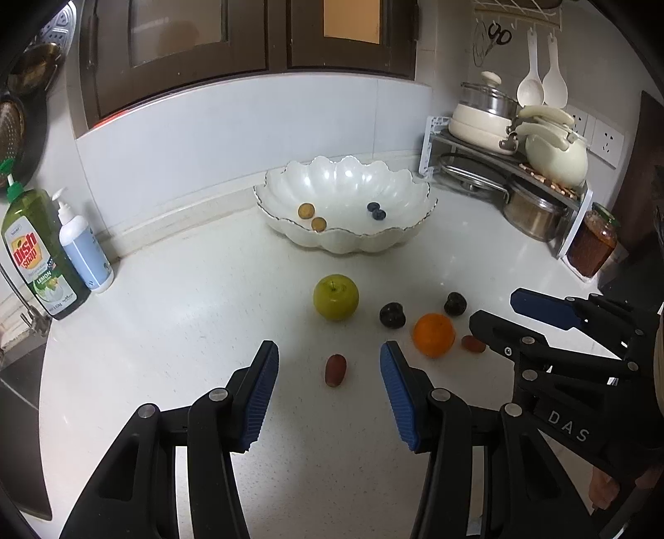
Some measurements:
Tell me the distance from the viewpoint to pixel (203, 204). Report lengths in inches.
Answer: 16
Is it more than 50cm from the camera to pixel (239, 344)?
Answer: no
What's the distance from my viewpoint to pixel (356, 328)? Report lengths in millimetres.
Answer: 274
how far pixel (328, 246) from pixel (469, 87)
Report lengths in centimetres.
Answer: 48
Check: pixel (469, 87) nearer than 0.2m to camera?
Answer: no
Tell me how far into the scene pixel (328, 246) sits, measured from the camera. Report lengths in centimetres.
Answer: 32
